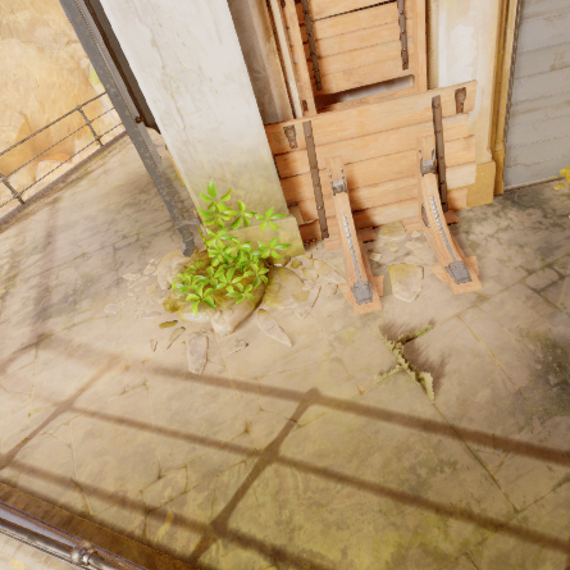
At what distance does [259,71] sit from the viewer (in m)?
3.87

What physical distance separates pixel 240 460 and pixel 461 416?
1823 millimetres

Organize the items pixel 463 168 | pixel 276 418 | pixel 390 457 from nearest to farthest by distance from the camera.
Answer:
pixel 390 457 → pixel 276 418 → pixel 463 168

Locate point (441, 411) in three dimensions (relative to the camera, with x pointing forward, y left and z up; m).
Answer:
(3.32, -1.28, -1.02)

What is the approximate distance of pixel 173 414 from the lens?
3.99m

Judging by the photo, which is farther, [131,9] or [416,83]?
[416,83]

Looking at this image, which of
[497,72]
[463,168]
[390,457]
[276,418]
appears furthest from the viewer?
[463,168]

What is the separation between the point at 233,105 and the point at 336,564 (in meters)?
3.80

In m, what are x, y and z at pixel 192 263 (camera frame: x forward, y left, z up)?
(5.35, 1.16, 0.30)

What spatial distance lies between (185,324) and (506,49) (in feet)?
14.9

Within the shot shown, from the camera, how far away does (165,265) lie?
5.61m

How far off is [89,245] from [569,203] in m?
6.74

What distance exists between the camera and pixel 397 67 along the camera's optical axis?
403 centimetres

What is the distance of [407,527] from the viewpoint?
2.85 metres

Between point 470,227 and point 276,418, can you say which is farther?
point 470,227

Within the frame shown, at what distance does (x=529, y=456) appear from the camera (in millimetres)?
2923

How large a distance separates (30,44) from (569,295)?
28586 mm

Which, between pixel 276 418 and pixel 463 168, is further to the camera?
pixel 463 168

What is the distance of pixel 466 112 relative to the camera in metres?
4.17

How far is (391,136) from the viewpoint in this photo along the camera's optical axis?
430cm

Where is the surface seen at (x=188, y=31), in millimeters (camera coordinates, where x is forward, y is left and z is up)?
(3428, 814, 2179)

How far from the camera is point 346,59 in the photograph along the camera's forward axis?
397 centimetres

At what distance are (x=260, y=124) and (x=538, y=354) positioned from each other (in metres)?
3.33
